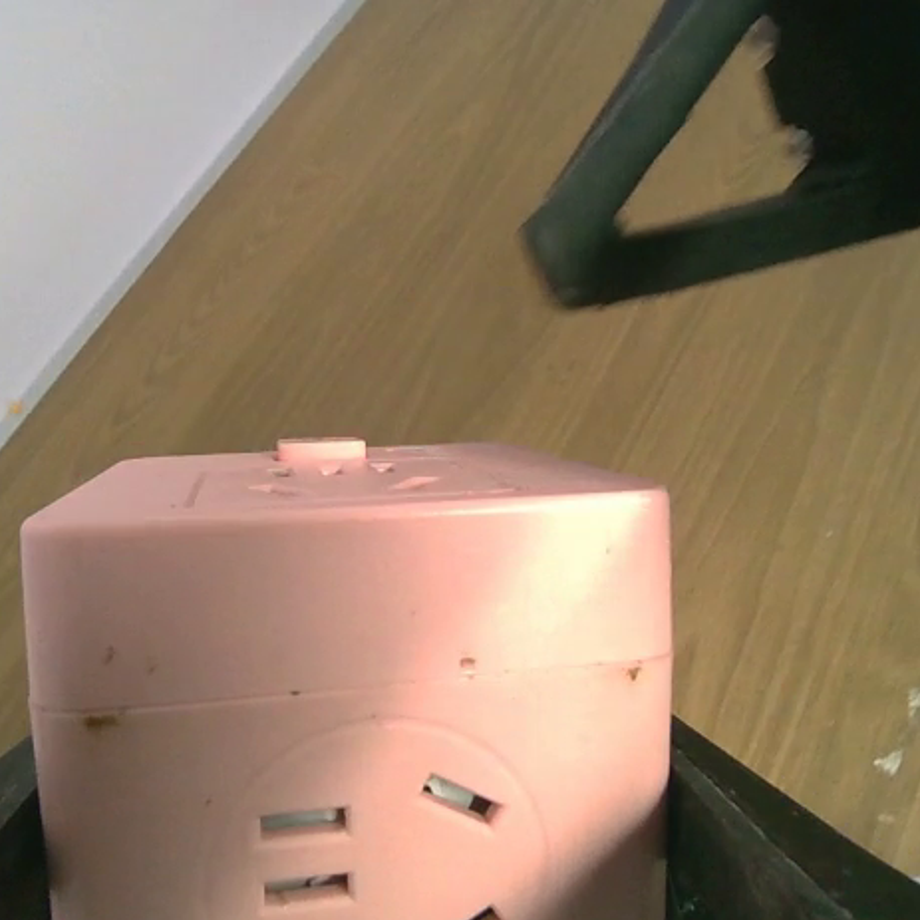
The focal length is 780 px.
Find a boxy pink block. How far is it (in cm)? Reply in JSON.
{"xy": [352, 686], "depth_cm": 6.9}
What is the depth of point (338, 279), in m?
0.437
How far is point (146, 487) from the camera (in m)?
0.084
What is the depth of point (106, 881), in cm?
6.8
